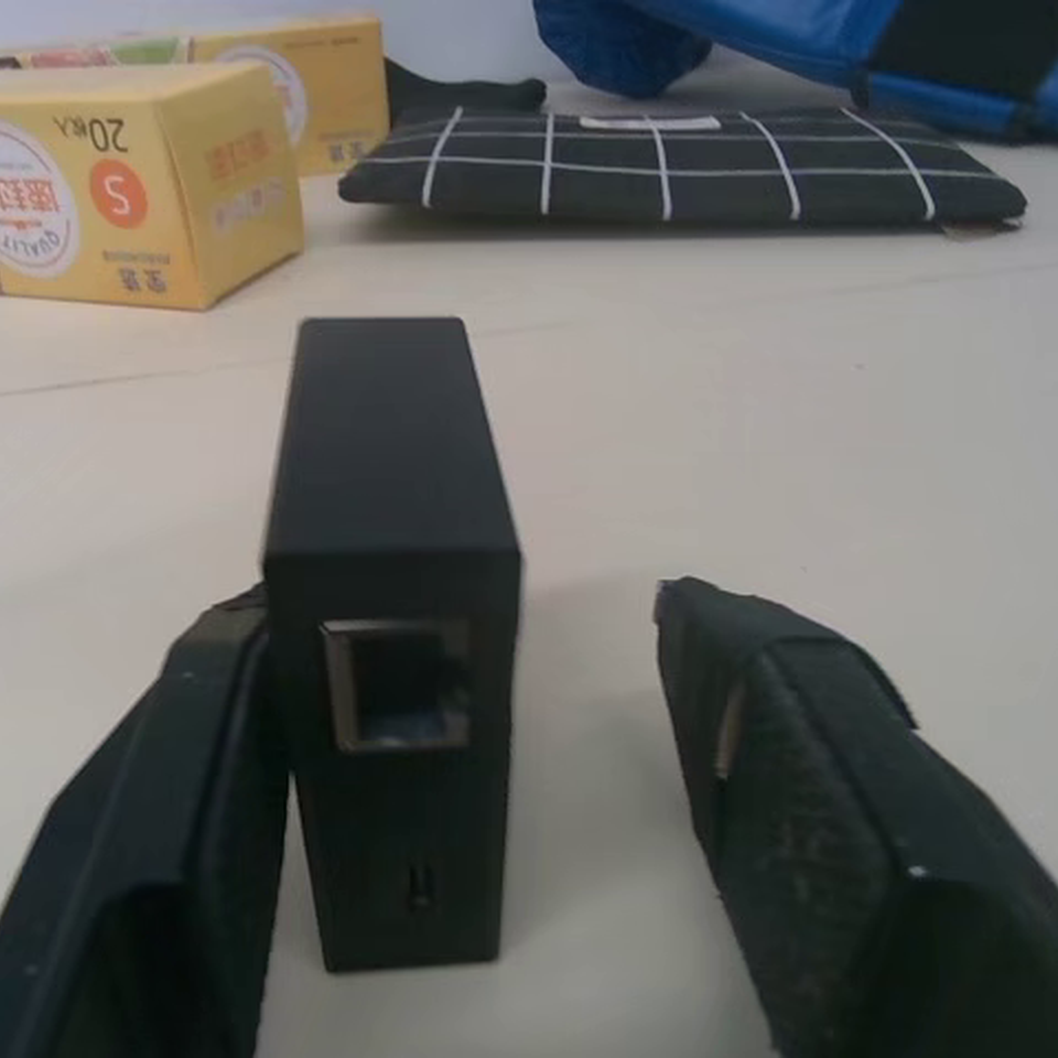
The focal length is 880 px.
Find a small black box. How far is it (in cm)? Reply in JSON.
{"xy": [393, 563], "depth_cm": 6.8}
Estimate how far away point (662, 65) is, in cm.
48.6
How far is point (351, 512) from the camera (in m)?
0.071
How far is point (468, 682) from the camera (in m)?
0.073
